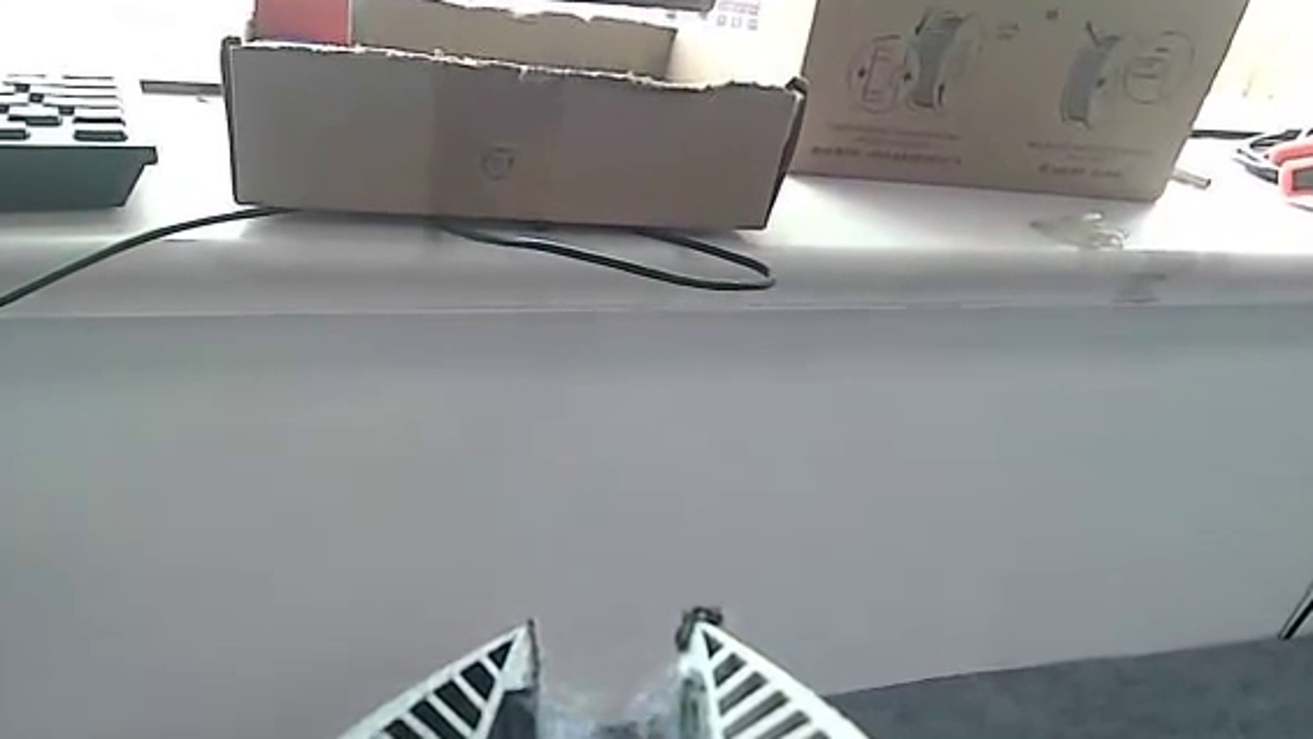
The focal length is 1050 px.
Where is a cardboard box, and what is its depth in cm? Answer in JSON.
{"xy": [977, 61], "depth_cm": 42.7}
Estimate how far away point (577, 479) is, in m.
0.452
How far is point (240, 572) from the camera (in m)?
0.433
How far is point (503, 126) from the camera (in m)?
0.334
